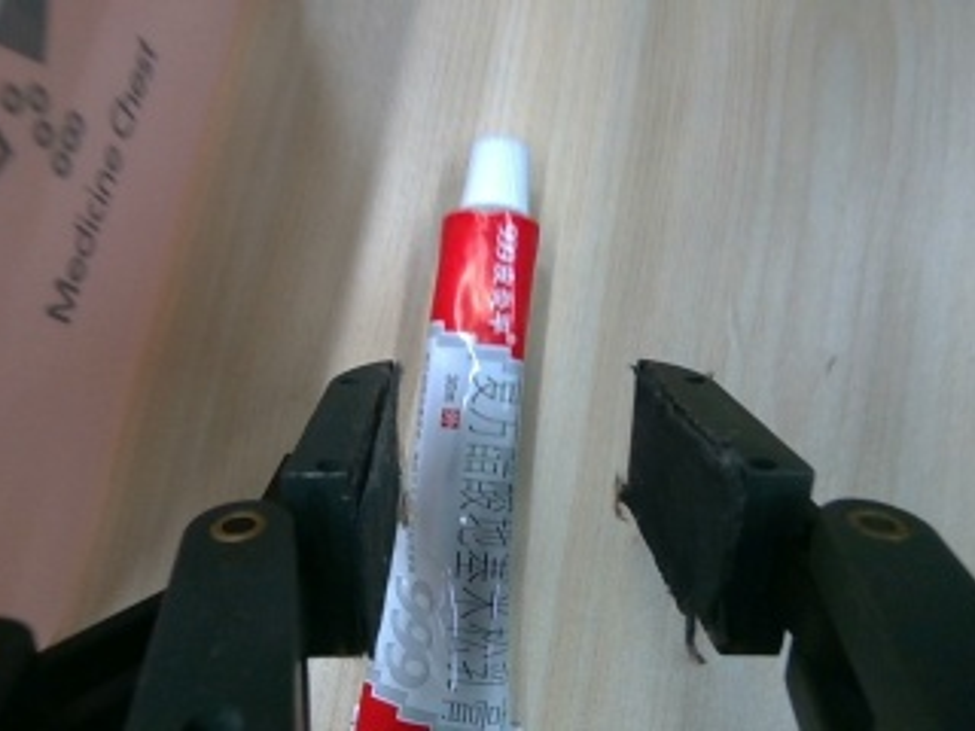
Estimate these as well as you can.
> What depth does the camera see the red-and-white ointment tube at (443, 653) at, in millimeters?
123
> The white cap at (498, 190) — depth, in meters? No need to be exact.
0.14
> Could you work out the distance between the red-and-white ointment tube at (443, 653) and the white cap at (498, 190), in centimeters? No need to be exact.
9
